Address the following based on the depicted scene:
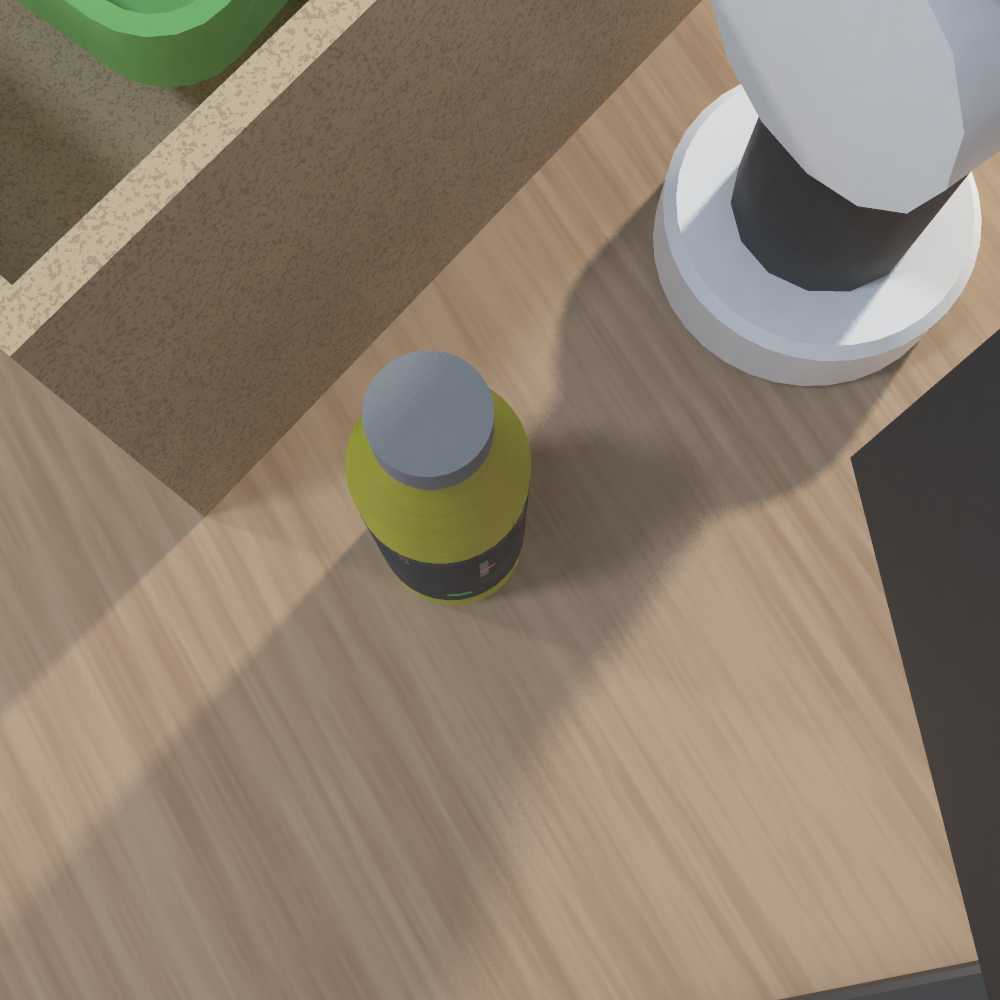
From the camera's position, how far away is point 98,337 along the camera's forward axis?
0.27 metres

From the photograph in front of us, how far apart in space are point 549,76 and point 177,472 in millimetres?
176

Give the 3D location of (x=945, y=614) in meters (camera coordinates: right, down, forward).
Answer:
(0.094, 0.024, 0.250)

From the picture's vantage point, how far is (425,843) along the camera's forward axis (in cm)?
39.3

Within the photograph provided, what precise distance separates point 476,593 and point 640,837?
98mm

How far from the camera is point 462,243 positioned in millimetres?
434

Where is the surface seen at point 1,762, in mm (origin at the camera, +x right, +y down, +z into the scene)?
(-168, 89, 398)

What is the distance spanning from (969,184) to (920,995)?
26.9cm

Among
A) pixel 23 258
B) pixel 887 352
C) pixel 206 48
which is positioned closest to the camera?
pixel 206 48

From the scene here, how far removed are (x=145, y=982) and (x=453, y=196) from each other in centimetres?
27.6

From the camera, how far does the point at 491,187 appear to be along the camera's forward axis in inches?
16.41

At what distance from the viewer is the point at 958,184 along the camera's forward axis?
336 millimetres

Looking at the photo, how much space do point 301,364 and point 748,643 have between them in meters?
0.18

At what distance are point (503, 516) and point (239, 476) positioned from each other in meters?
0.14

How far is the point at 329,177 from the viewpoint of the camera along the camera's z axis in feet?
1.02

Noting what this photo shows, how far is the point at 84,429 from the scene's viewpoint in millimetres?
424

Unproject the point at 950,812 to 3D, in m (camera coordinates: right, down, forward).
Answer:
(0.102, 0.071, 0.268)

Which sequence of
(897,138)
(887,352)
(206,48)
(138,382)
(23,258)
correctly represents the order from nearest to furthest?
(897,138) → (138,382) → (206,48) → (887,352) → (23,258)

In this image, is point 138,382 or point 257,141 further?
point 138,382

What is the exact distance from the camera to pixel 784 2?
10.76 inches

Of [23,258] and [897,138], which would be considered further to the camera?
[23,258]

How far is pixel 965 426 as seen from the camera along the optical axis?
225 mm

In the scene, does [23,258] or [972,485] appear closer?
[972,485]
